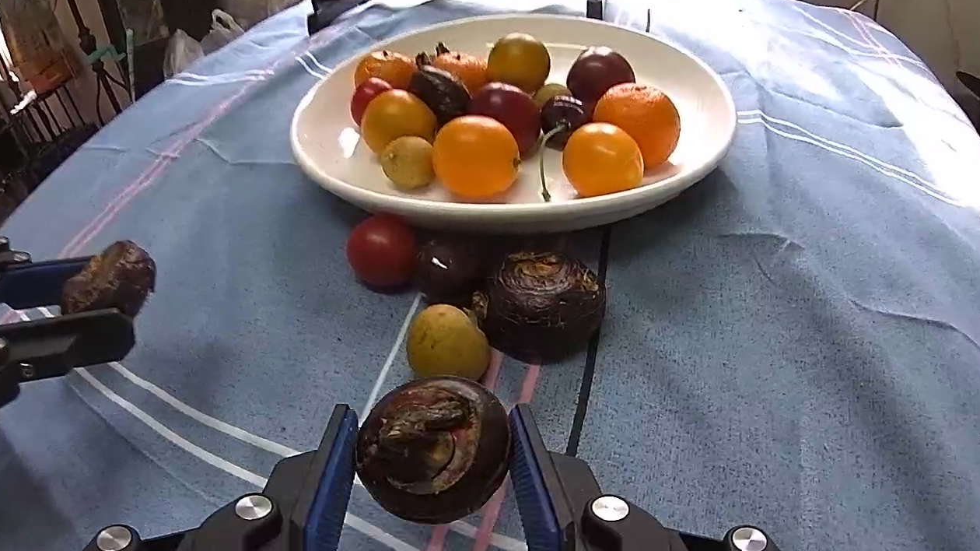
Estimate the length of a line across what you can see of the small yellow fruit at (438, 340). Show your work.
True size ≈ 2.7 cm
Opposite edges: (406, 339), (488, 343)
Size in the image = √((488 - 406)² + (343 - 339)²) = 82 px
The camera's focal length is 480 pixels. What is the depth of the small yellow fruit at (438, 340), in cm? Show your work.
Distance = focal length × true size / size in the image = 480 × 2.7 / 82 = 15.8 cm
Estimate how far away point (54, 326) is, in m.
0.12
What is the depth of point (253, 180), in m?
0.29
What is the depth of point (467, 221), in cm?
17.7
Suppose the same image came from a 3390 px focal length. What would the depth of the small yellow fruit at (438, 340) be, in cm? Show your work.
Distance = focal length × true size / size in the image = 3390 × 2.7 / 82 = 111.6 cm
